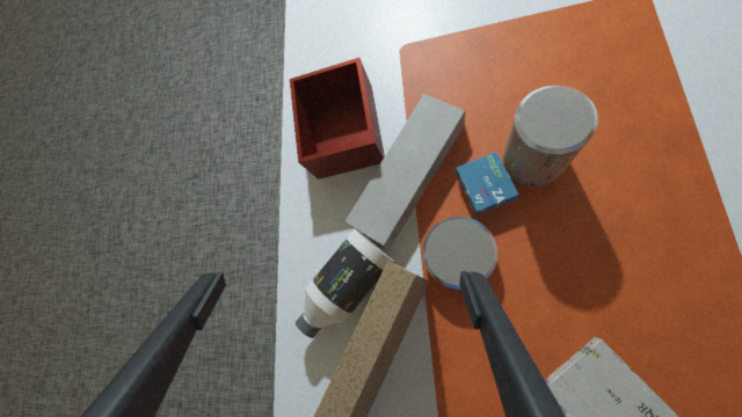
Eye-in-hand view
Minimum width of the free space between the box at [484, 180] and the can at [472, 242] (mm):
11 mm
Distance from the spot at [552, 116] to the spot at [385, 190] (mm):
199 mm
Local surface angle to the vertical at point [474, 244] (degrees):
90 deg
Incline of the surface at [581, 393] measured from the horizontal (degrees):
0 deg
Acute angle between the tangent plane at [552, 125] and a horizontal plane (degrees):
0 deg
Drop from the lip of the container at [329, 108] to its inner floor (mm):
62 mm
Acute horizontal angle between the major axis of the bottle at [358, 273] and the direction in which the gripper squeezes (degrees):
49 deg
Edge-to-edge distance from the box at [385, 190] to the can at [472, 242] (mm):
37 mm
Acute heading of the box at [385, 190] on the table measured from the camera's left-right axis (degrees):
58 deg
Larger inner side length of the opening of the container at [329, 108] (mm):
116 mm
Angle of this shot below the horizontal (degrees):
70 deg
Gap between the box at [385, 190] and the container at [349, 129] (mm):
9 mm
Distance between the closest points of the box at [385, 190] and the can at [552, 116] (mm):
62 mm
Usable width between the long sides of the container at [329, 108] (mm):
91 mm
